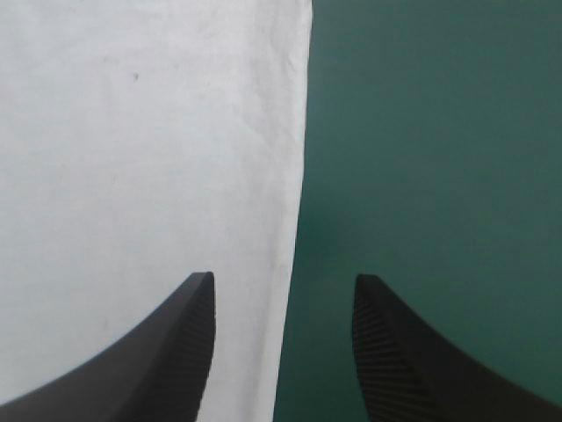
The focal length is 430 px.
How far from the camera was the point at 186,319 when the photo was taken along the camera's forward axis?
9.2cm

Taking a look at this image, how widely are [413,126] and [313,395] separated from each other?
0.497ft

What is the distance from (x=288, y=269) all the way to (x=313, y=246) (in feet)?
0.059

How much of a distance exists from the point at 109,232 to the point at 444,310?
17.9 cm

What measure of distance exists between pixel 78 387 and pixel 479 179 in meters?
0.215

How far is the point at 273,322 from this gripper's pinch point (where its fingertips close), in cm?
11.2

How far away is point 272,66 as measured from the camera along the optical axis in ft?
0.720

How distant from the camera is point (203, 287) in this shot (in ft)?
0.349

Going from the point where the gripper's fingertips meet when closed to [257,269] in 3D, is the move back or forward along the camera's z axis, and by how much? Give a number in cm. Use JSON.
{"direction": "forward", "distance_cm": 10.3}

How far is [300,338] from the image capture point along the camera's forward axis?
0.231 metres

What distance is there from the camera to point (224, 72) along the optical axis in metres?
0.218

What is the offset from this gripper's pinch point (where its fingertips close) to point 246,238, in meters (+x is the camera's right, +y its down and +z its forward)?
(-0.019, -0.007, 0.101)

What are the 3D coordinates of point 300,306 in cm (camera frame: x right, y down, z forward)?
(1.1, 6.1, 23.0)

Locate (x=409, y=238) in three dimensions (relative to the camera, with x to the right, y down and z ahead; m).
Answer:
(0.069, 0.025, 0.230)

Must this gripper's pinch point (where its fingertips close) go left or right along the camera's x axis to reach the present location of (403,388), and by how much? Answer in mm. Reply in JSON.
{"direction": "right", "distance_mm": 21}

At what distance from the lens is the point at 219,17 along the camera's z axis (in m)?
0.219

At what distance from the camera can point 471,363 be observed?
0.254 feet

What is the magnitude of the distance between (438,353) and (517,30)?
0.680 feet

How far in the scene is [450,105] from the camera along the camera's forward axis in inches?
8.93

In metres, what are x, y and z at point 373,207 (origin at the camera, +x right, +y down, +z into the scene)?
(0.049, 0.009, 0.229)

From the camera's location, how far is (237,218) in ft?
0.729

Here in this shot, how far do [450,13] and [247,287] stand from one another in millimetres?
175
